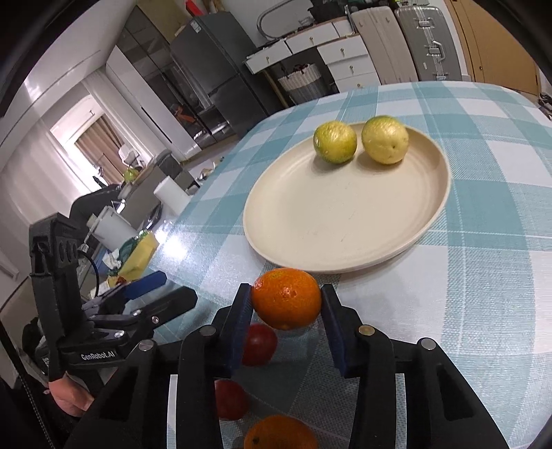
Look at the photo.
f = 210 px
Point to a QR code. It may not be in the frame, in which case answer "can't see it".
can't see it
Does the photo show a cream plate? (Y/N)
Y.
